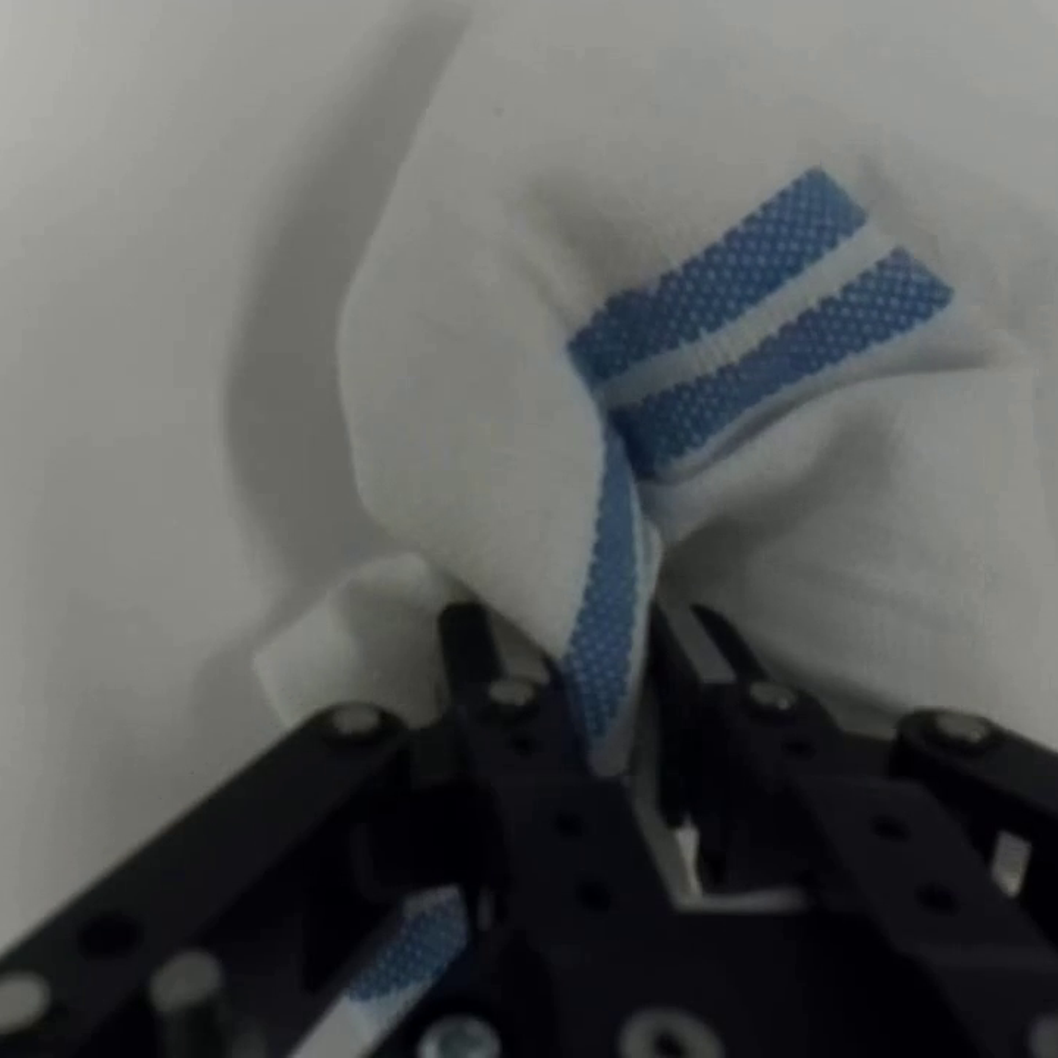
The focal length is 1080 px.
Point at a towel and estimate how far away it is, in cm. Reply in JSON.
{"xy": [689, 391], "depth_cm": 15.7}
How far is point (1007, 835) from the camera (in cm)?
11.2
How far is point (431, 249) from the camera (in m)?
0.16
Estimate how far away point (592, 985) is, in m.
0.08
